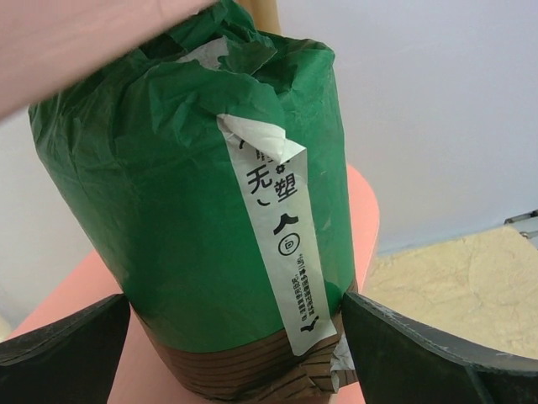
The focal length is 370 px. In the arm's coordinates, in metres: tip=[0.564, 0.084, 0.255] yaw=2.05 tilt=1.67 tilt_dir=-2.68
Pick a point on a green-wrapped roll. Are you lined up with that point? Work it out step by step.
Green-wrapped roll: pixel (189, 194)
Going straight down, the gripper lands at: (234, 296)
Gap right in the image: about 0.005 m (as if seen from straight overhead; perspective puts the point's pixel left of the landing spot)
Gap up in the image: about -0.026 m (as if seen from straight overhead; perspective puts the point's pixel above the landing spot)
Image right, in the arm's axes = (cos(yaw), sin(yaw)) = (cos(2.05), sin(2.05)) = (-0.461, 0.887)
Image up, in the arm's axes = (-sin(yaw), cos(yaw)) = (-0.887, -0.461)
Move = gap right * image right + gap up * image up = 0.005 * (-0.461, 0.887) + (-0.026) * (-0.887, -0.461) = (0.021, 0.016) m
Target = tip + move = (0.564, 0.084) + (0.021, 0.016) = (0.585, 0.100) m
Length of the move = sqrt(0.021^2 + 0.016^2) = 0.026 m
Lined up (within 0.02 m)? 0.026 >= 0.02, so no
